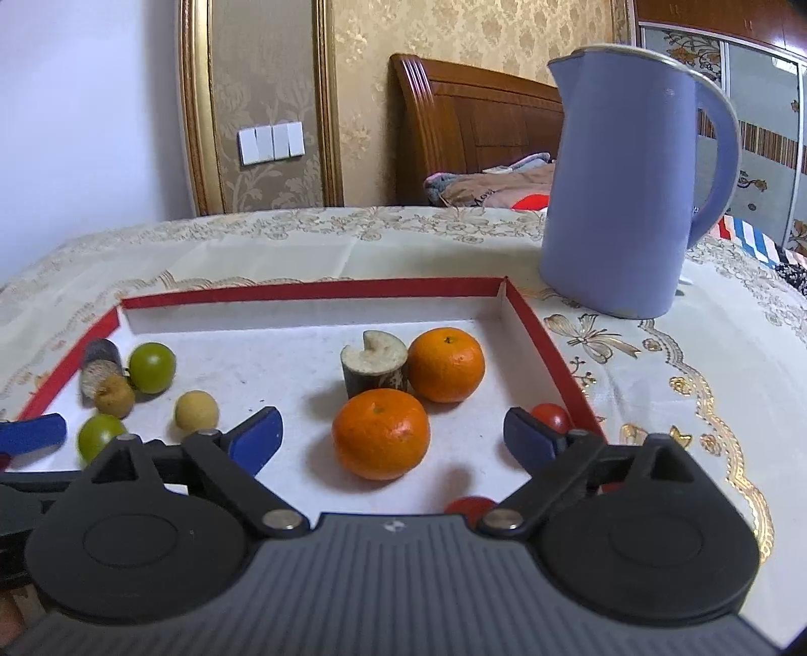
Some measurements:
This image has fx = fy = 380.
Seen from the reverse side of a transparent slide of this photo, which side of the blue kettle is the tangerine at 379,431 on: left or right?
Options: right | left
right
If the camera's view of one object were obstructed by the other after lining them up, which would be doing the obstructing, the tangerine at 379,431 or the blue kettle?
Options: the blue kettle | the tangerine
the tangerine
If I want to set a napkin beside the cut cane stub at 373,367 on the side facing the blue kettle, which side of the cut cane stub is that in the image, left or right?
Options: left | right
right
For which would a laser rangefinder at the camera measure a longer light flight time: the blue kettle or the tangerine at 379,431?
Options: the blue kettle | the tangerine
the blue kettle
